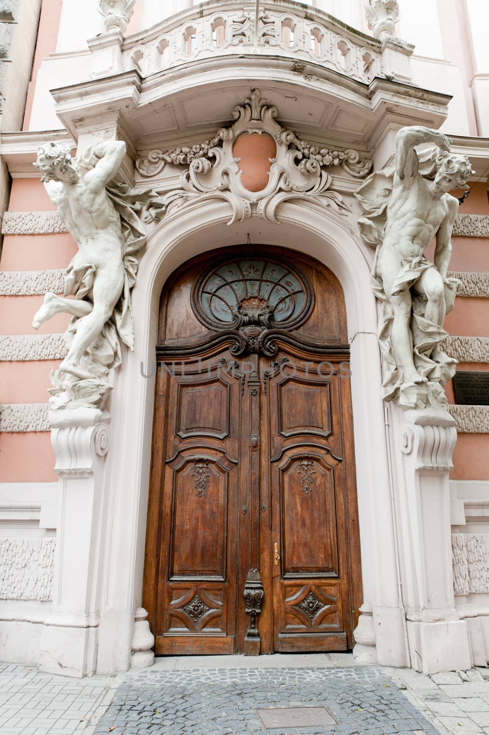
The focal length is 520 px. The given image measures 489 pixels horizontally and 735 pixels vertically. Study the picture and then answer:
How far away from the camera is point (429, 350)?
418 cm

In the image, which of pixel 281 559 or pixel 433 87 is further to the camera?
pixel 433 87

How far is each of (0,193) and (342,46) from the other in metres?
3.65

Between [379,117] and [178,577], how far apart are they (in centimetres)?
441

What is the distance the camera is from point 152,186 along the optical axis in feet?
16.0

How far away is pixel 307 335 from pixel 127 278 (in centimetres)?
176

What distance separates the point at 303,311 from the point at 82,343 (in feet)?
6.97

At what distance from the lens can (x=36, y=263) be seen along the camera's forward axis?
197 inches

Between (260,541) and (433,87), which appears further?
(433,87)

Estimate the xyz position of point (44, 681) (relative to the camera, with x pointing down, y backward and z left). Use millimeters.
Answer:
(2145, -3525, 1361)

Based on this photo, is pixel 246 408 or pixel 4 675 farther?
pixel 246 408

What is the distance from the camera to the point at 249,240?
16.9 feet

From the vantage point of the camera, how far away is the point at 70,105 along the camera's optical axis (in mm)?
4625

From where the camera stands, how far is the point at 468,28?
241 inches

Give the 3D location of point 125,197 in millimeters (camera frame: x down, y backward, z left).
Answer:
(-1526, -4648, 1068)

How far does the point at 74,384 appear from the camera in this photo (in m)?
4.02

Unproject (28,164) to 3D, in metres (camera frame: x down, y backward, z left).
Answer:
(-2.08, -5.28, 2.21)

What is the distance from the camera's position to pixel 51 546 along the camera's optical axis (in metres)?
4.14

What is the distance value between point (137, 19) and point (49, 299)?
4065 millimetres

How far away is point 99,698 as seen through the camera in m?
3.29

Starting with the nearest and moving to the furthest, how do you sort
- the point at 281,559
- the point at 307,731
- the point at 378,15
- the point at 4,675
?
the point at 307,731, the point at 4,675, the point at 281,559, the point at 378,15

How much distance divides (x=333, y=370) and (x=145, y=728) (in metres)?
3.14

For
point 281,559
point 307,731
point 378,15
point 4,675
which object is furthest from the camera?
point 378,15
